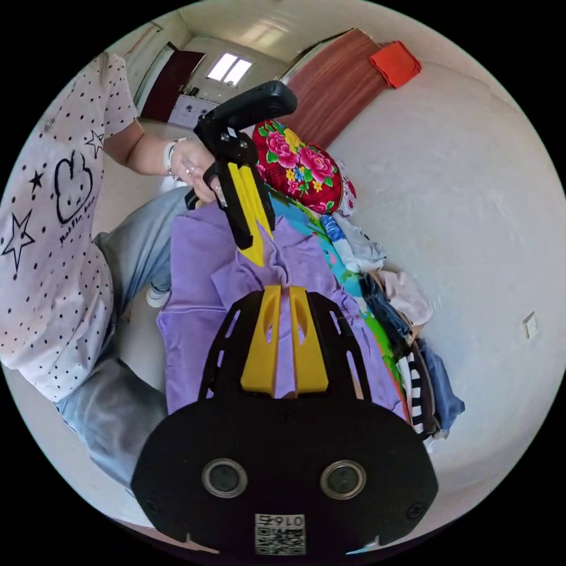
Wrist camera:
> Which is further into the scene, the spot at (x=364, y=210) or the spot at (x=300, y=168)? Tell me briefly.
It would be the spot at (x=364, y=210).
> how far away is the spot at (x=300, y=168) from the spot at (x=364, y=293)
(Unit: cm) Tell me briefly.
Around 82.4cm.
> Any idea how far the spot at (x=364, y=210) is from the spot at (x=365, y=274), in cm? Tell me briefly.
Estimated: 70.9cm.
